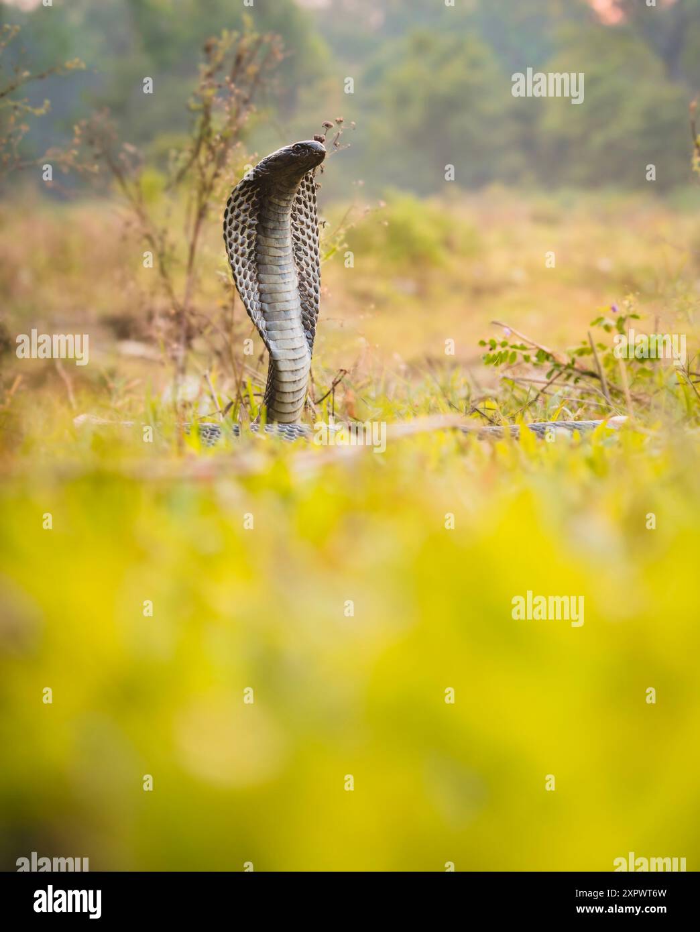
> Give the depth of the dry plant stem at pixel (564, 360) relative to the camera. Report lengths in meters.
1.6 meters
